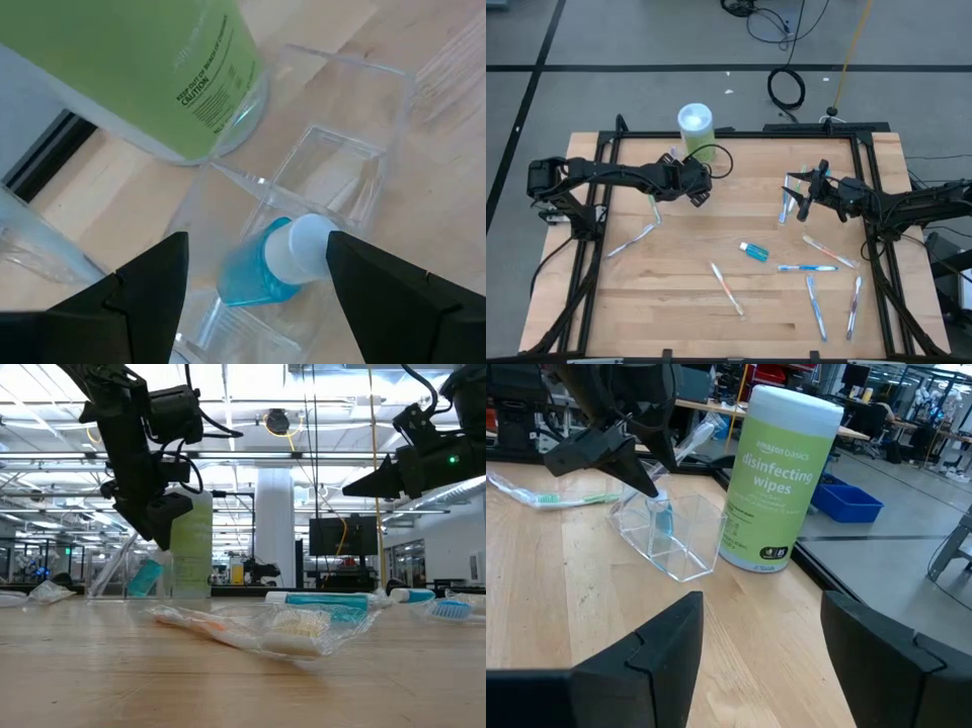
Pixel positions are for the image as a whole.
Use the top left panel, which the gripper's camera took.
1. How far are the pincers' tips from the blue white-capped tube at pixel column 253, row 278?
Around 3.3 centimeters, I'd say.
